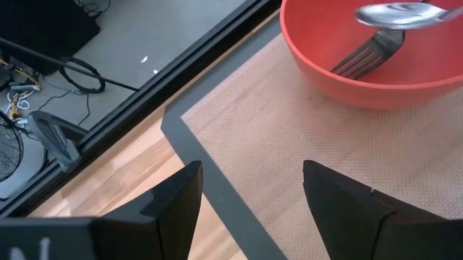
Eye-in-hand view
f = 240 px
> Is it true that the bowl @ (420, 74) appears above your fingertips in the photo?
yes
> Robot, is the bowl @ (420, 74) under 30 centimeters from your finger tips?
yes
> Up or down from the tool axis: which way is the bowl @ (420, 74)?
up
